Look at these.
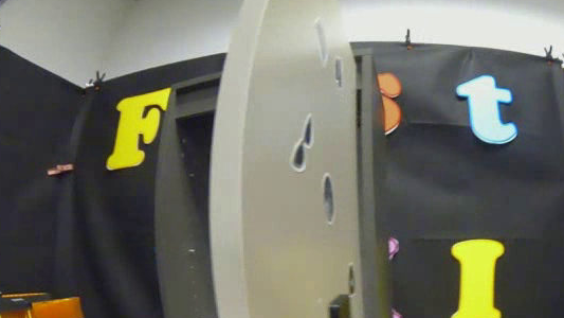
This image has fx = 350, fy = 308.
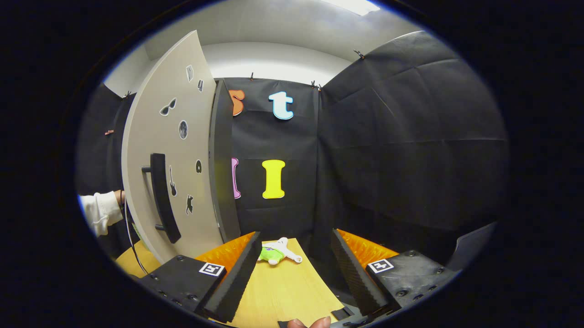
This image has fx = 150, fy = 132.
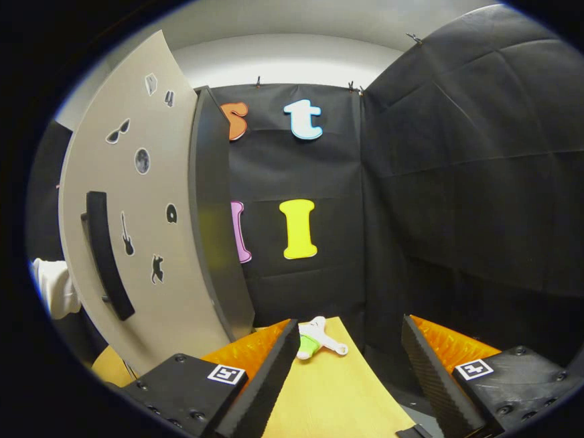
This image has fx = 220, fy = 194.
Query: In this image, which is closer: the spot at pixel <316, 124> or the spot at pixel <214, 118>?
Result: The spot at pixel <214, 118>.
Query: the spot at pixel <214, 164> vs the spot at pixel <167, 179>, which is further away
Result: I'd go with the spot at pixel <214, 164>.
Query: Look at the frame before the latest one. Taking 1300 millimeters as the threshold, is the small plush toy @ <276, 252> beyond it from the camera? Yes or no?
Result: No
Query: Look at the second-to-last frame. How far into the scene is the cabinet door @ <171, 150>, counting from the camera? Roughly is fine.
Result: That's 198 millimeters.
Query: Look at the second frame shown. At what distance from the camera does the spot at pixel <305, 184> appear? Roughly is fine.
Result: Roughly 1131 millimeters from the viewpoint.
